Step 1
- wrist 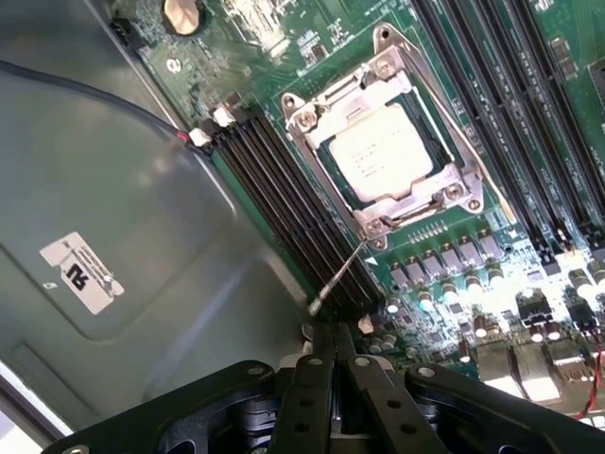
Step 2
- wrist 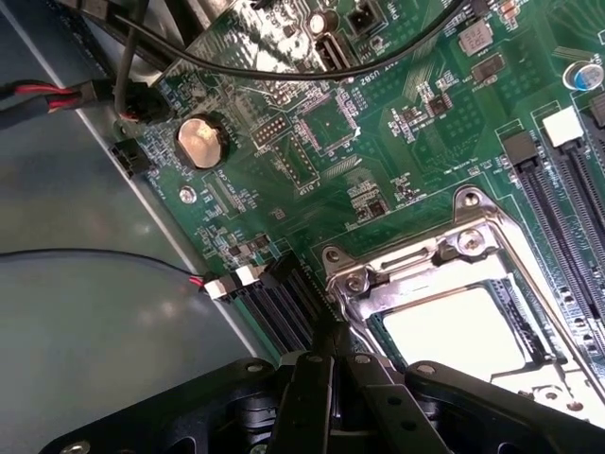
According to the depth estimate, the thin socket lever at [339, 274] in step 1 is 23.8 centimeters from the camera.
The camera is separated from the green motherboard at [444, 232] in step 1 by 20.6 centimeters.
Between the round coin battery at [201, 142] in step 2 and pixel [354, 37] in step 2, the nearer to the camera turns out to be pixel [354, 37] in step 2.
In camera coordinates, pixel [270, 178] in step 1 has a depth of 22.1 centimeters.
